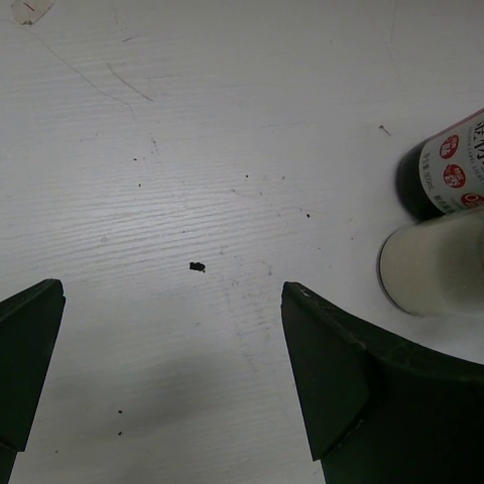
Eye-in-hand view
Q: find the forward offset of the spot at <439, 264> from the fingertips along the tool axis
(in millimeters)
A: That'd be 50mm.
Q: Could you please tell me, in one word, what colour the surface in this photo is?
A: White
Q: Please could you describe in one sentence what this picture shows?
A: Two dark gripper fingers are spread apart above a scuffed white surface with small dark specks, and at the right edge there are a dark bottle with a red and white label and a pale, cream-coloured cylindrical object.
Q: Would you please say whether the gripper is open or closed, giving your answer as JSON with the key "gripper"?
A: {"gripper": "open"}
